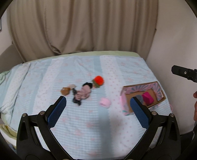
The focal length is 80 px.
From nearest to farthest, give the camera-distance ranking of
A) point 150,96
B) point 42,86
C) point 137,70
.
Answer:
1. point 150,96
2. point 42,86
3. point 137,70

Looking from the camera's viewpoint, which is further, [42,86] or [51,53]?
[51,53]

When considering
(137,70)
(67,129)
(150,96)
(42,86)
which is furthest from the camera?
(137,70)

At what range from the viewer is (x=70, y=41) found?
2.496 feet

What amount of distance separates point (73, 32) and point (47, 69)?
479 millimetres

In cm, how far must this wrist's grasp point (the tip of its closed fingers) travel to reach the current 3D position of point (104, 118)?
32.2

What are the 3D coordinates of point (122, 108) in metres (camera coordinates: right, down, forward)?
(0.150, 0.195, 0.412)

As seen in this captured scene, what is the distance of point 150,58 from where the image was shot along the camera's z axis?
2.713 feet

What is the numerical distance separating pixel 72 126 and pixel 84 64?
20.53 inches

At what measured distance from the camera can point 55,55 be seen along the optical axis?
2.788 feet

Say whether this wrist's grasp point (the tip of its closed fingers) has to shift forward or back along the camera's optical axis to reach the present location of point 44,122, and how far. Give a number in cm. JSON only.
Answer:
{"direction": "back", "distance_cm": 8.2}

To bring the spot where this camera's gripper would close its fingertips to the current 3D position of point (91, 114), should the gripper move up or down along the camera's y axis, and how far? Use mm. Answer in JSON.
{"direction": "down", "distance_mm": 183}

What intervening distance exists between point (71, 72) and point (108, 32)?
0.61 m

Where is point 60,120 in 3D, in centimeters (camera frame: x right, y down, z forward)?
(-22.4, 26.0, 34.8)

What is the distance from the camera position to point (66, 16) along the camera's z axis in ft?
1.74

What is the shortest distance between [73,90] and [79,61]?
338mm

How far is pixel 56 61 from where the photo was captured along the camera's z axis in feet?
2.38

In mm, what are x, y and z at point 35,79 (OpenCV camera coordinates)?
(-614, 30, 549)

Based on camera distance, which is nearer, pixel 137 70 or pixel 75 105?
pixel 75 105

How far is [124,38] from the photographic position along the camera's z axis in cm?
82.9

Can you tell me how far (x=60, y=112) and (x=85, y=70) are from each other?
0.56 meters

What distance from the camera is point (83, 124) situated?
0.35 meters

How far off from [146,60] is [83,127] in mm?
1108

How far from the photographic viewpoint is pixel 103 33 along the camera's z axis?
75.9cm

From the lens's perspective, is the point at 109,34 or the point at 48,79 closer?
the point at 48,79

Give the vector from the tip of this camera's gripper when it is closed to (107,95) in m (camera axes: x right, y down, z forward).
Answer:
(0.058, 0.093, 0.349)

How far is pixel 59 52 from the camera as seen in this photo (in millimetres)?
819
